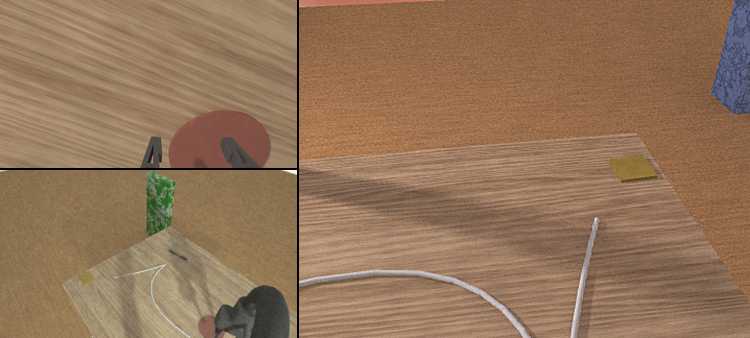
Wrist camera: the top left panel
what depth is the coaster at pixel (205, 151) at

It's 21.4 cm away.

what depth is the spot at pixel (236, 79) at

It's 18.6 cm away.

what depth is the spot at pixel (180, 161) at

It's 21.9 cm away.

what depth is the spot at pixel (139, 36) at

It's 17.1 cm away.

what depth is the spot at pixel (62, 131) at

It's 20.9 cm away.

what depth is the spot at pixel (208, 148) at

It's 21.2 cm away.

